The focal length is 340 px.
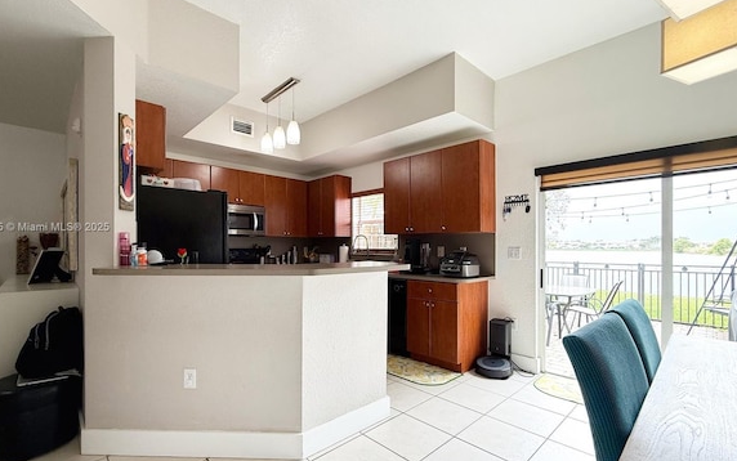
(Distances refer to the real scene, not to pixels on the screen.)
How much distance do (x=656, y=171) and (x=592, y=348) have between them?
2.56 meters

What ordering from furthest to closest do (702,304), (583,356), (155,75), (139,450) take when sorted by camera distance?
1. (702,304)
2. (155,75)
3. (139,450)
4. (583,356)

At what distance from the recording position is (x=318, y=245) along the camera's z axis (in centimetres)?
579

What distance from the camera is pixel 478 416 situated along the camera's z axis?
2567mm

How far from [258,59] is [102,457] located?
3247 millimetres

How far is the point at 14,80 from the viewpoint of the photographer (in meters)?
2.50

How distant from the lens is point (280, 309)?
2026mm

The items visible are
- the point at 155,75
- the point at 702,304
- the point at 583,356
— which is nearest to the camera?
the point at 583,356

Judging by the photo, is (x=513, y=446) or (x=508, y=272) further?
(x=508, y=272)

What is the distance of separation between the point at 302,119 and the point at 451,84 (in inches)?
91.1

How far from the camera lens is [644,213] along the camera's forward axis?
10.0 ft

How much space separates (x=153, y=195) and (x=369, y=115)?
7.93ft

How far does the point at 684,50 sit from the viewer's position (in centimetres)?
140

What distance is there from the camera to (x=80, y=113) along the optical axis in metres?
2.27

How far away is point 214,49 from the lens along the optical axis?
2545 millimetres

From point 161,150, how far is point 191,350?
166 centimetres

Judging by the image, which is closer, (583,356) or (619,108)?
(583,356)

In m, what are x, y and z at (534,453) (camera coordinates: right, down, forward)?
(1.02, 1.38, 2.12)

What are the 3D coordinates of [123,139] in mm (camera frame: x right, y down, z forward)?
(-1557, -576, 2060)

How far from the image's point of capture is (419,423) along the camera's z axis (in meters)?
2.45

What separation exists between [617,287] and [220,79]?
14.5ft

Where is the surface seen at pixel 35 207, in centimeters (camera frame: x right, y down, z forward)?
(-371, -25, 359)

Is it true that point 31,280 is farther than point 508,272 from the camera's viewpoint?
No
